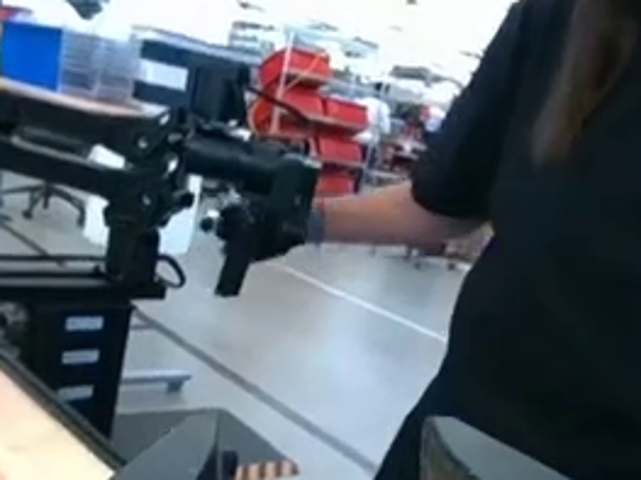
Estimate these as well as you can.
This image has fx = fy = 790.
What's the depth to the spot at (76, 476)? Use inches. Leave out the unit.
20.2
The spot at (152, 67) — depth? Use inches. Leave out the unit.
101.1
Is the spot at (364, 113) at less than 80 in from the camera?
No.
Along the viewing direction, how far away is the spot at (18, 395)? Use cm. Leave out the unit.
61.5
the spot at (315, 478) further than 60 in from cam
Yes.
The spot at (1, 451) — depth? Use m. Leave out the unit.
0.519
